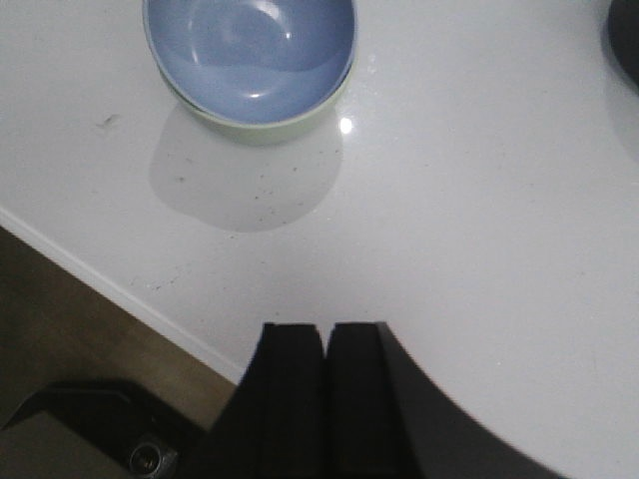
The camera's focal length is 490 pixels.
### Please compare point x=409, y=106 and point x=401, y=337 and say which is nearer to the camera.
point x=401, y=337

### Which of point x=505, y=38 and point x=72, y=174 is at the front, depth-wise?
point x=72, y=174

### Roughly how far is point x=34, y=128 from point x=505, y=38 in the actual scene?
37.9 centimetres

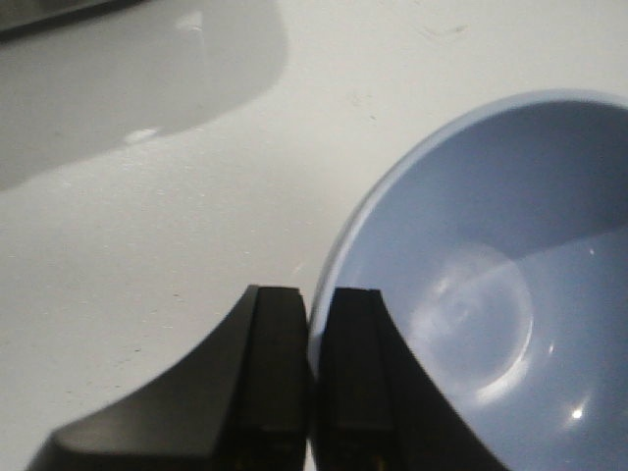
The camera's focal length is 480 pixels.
### Please compare point x=5, y=295 and point x=528, y=170 and say which is nearer to the camera.
point x=528, y=170

### Roughly how far is point x=5, y=295 from point x=248, y=196 in the actual scene?
15.3 centimetres

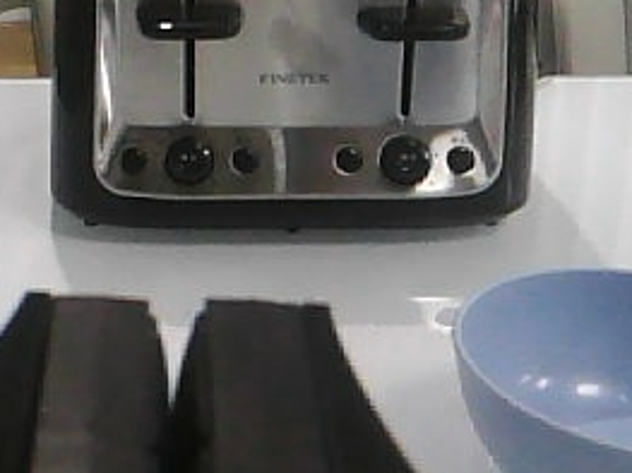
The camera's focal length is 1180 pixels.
### Please compare point x=594, y=279 and point x=123, y=332 and say which is nearer to the camera.
point x=123, y=332

### Roughly how far is point x=594, y=279 from point x=133, y=97 in the actual scene?
25.2 centimetres

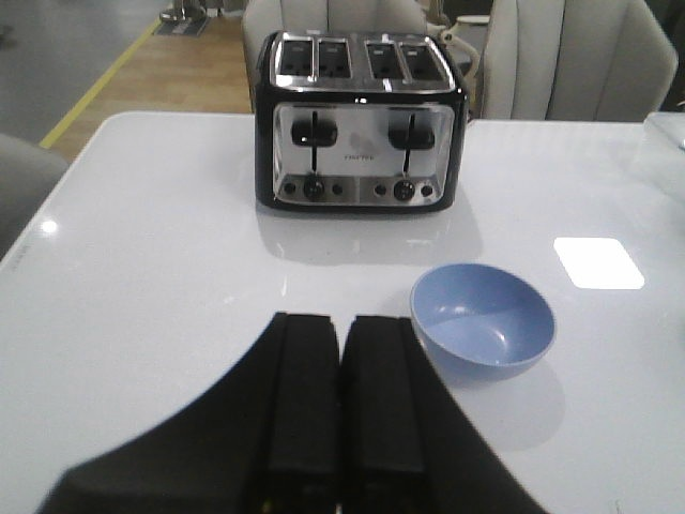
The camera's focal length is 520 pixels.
### Please compare point x=27, y=226 and point x=434, y=410 and say which is nearer to the camera.
point x=434, y=410

### Roughly how far is point x=304, y=176 from point x=642, y=499 in the actual scene?
46.9 centimetres

